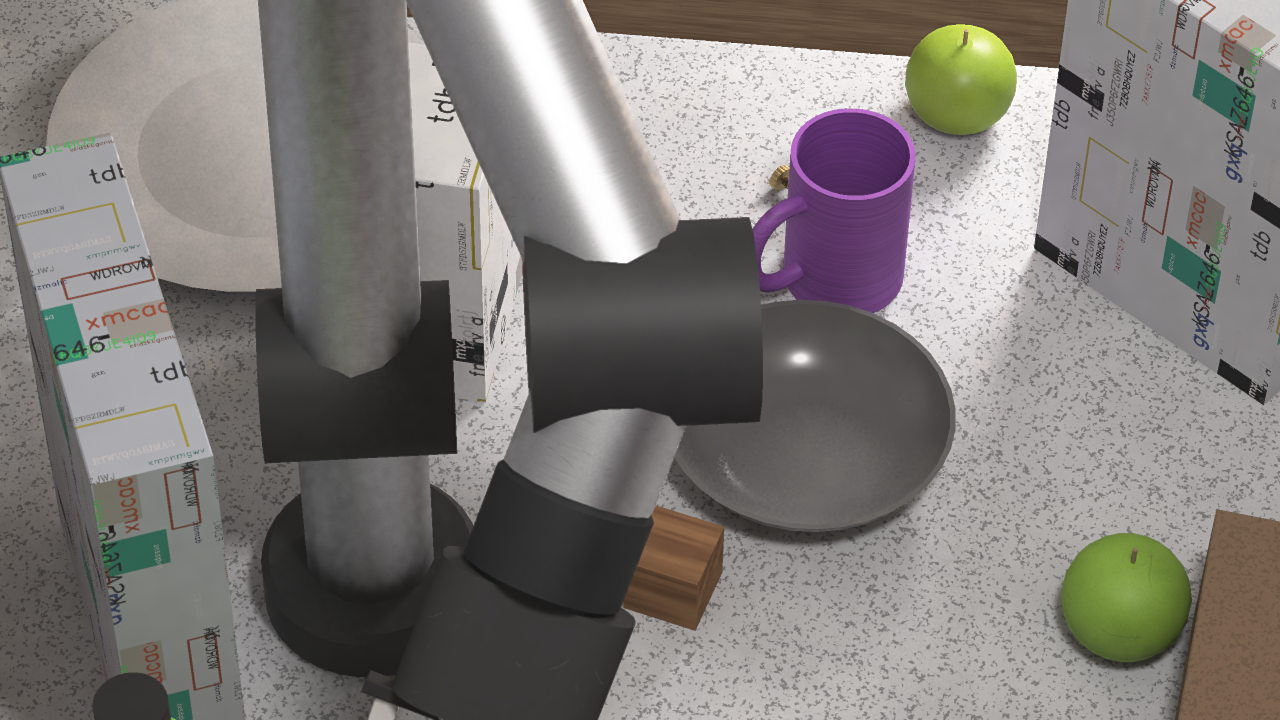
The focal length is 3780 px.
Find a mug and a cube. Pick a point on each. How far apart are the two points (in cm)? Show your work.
Mug: pixel (844, 211), depth: about 197.6 cm
Cube: pixel (677, 569), depth: about 188.4 cm
Difference across the image: about 20.2 cm
Depth difference = 197.6 - 188.4 = 9.2 cm
Straight-line distance = sqrt(difference across the image^2 + depth difference^2) = sqrt(20.2^2 + 9.2^2) = 22.2 cm
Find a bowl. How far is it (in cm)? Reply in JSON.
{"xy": [829, 423], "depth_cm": 198.9}
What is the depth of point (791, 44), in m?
2.56
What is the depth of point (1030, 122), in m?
2.13
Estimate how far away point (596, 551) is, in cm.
149.8
